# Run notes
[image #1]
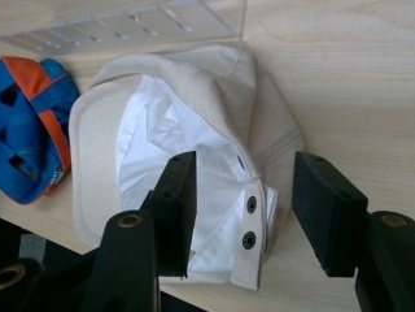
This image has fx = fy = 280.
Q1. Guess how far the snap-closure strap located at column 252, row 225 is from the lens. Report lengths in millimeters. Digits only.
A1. 149

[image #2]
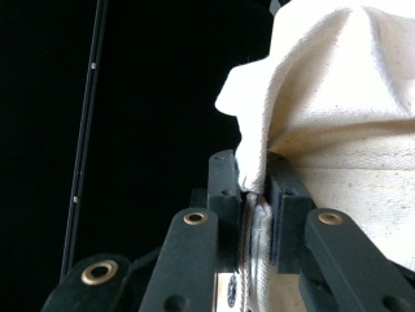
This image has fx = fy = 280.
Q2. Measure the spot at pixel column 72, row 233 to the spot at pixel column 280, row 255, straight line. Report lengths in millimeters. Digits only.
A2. 1232

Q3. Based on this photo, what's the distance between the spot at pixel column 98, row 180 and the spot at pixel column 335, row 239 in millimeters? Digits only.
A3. 1223

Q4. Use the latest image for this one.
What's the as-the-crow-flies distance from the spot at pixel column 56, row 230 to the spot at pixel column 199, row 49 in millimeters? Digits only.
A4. 1004

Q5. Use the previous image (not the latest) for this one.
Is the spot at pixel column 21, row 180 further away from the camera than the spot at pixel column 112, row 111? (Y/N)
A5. Y

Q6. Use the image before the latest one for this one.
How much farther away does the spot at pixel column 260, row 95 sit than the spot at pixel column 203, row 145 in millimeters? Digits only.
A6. 36

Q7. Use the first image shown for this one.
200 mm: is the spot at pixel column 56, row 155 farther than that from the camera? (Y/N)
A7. Y

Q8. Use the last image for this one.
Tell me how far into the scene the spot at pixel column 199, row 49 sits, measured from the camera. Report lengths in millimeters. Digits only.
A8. 1356

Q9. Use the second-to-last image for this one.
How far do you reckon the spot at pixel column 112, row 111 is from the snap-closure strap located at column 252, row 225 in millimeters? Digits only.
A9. 210

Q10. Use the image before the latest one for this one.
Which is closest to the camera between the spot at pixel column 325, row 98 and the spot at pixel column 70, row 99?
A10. spot at pixel column 325, row 98

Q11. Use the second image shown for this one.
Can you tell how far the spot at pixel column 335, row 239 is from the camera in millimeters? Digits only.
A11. 62

